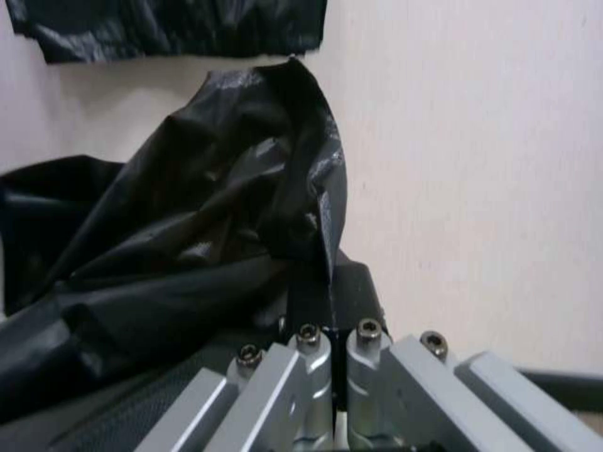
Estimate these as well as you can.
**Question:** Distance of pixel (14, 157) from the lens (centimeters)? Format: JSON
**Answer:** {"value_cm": 39.1}

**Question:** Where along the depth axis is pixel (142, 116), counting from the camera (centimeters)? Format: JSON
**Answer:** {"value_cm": 36.3}

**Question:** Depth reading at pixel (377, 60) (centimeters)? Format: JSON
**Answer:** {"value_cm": 32.3}

